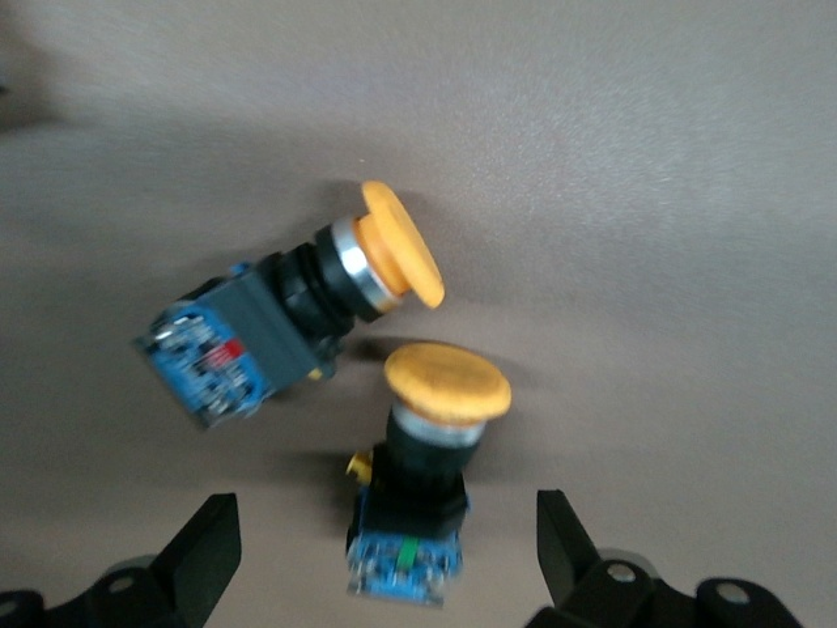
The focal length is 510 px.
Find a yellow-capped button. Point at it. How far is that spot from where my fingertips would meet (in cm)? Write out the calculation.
Where the fingertips would meet: pixel (388, 500), depth ≈ 16.4 cm
Yellow-capped button: pixel (451, 386), depth ≈ 14.5 cm
Ahead = object depth − fingertip depth = 14.5 − 16.4 = -1.9 cm
Right of the fingertips ≈ 1.9 cm
Down from the fingertips ≈ -4.0 cm
Distance = √(ahead² + right² + down²) = √((-1.9)² + 1.9² + (-4.0)²) = 4.8 cm
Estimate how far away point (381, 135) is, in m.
0.149
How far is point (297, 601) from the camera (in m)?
0.195
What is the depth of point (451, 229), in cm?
15.8
